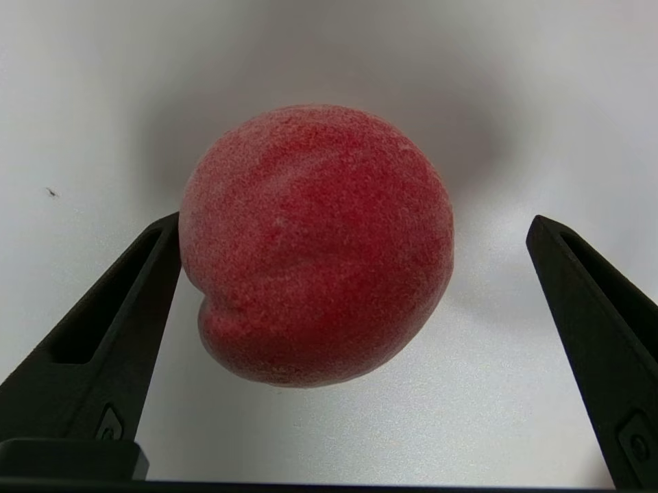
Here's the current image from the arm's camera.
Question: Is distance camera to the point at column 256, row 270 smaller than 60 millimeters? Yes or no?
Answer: No

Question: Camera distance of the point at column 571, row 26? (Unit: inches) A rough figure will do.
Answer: 6 inches

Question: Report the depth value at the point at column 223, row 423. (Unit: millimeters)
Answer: 177 millimeters

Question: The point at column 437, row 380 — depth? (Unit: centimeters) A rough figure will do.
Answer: 18 centimeters

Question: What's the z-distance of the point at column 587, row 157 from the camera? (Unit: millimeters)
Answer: 160 millimeters

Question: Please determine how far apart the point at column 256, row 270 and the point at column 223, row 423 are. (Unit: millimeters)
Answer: 120 millimeters

